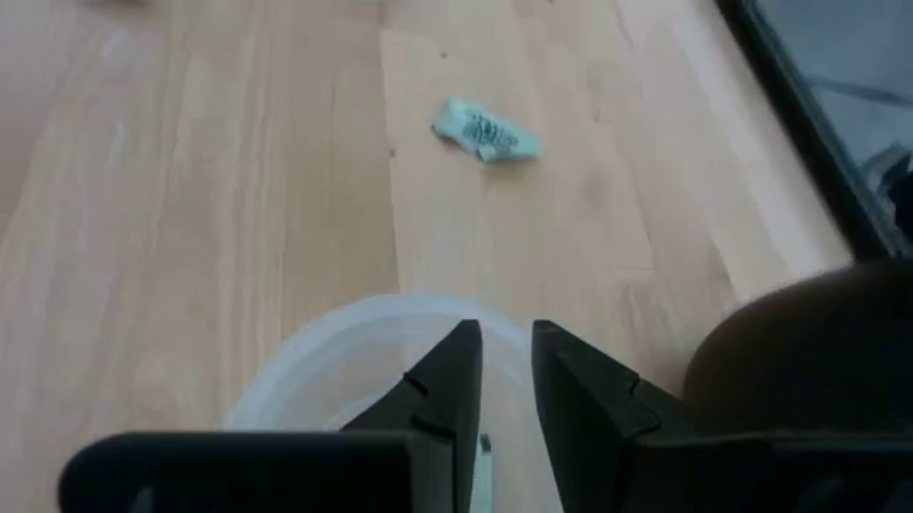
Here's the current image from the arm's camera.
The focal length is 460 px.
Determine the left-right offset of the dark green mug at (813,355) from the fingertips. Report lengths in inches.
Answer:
It's 3.9 in to the right.
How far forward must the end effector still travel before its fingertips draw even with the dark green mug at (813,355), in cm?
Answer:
2.9 cm.
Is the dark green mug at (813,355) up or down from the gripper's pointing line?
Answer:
It's down in the gripper's frame.
